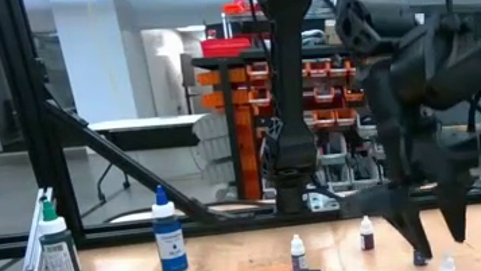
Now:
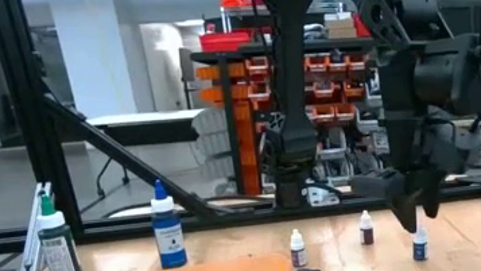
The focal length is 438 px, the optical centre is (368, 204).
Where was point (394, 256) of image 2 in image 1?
[394, 262]
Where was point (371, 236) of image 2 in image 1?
[371, 241]
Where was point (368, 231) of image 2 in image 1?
[368, 236]
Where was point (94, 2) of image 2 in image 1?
[96, 7]
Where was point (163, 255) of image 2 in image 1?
[164, 260]
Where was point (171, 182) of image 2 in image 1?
[172, 187]
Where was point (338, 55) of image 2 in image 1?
[339, 61]
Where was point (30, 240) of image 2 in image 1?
[31, 245]
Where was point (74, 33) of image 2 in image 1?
[76, 38]
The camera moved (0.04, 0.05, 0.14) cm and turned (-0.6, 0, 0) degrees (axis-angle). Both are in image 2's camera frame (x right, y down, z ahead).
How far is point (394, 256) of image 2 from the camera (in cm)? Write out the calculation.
Match in image 1: (394, 262)
Lens distortion: small
With the camera's turn undone = (394, 262) rotated by (0.6, 0, 0) degrees = (394, 257)
Disparity in y = 257 - 256 = 1 px, too small to triangulate
Depth by eye ≈ 58.9 cm
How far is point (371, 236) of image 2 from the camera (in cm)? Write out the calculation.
Match in image 1: (371, 241)
Lens distortion: small
With the camera's turn undone = (371, 241) rotated by (0.6, 0, 0) degrees = (371, 236)
Disparity in x = 371 - 371 = 0 px, too small to triangulate
Depth by eye ≈ 63.6 cm
